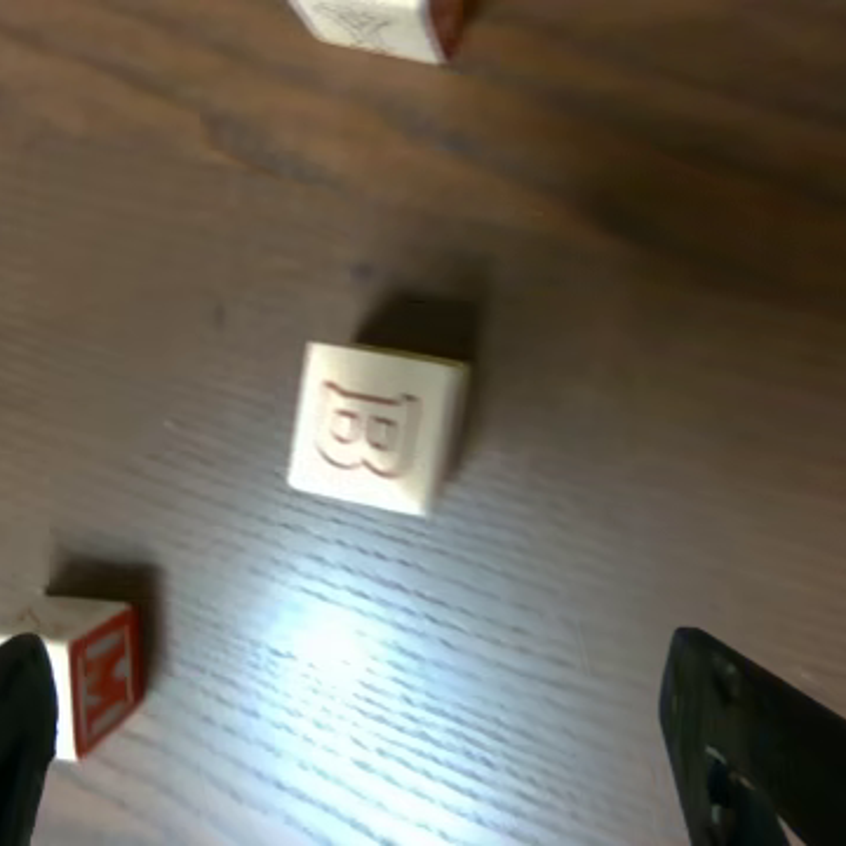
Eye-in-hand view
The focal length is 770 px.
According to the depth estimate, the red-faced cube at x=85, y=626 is nineteen centimetres from the camera.
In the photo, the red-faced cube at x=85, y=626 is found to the left of the gripper.
